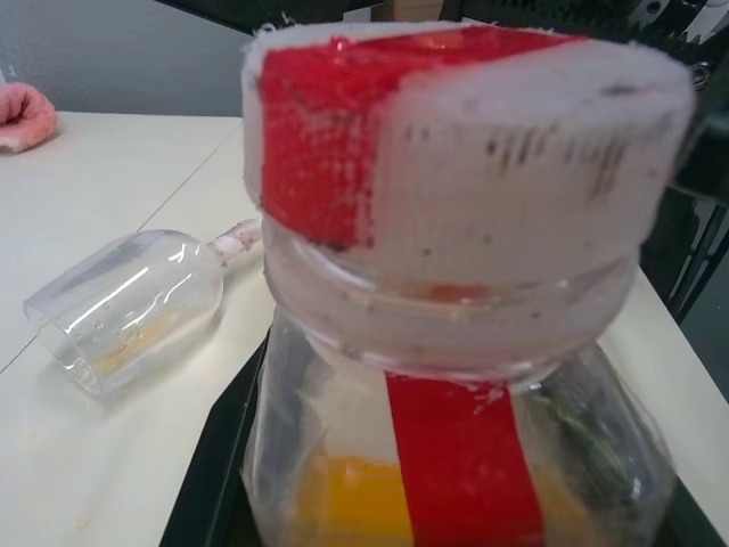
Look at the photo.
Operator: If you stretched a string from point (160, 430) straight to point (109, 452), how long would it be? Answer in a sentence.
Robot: Point (160, 430) and point (109, 452) sit about 2.4 centimetres from each other.
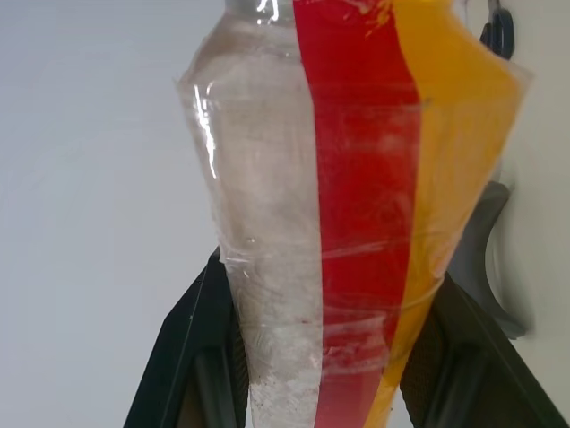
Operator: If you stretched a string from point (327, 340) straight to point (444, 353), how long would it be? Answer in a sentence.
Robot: Point (327, 340) and point (444, 353) sit about 2.0 centimetres from each other.
